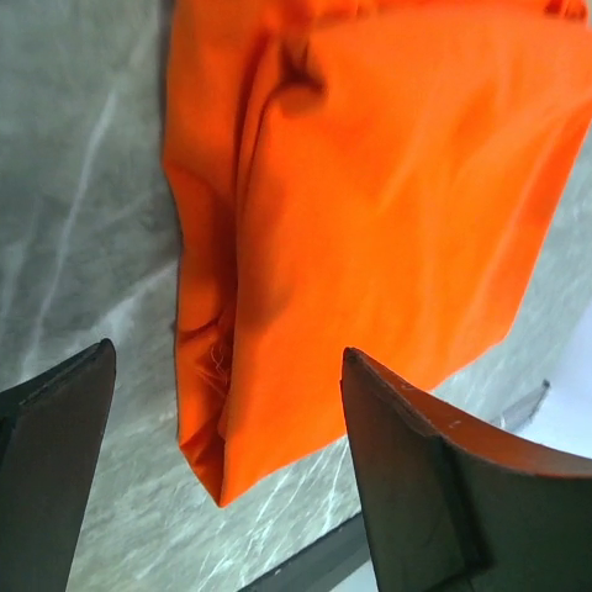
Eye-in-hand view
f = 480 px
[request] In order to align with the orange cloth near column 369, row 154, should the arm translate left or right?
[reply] Easy: right.
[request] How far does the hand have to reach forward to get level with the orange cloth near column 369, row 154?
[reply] Around 58 millimetres to go.
